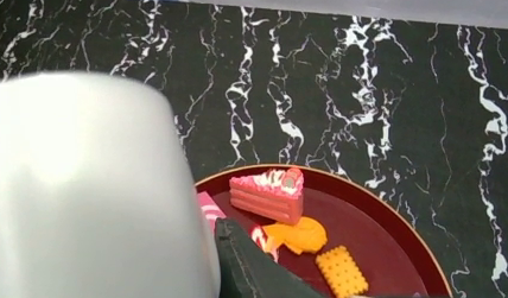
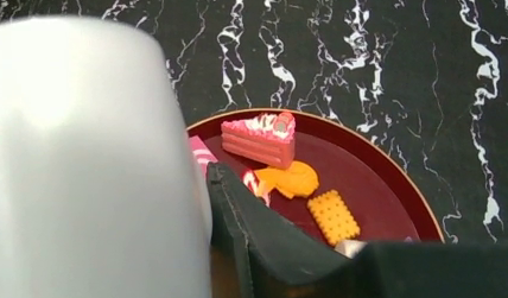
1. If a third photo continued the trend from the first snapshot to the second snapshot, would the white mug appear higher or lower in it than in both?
higher
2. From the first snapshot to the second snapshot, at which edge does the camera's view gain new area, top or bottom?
bottom
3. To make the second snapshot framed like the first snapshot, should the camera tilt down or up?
up
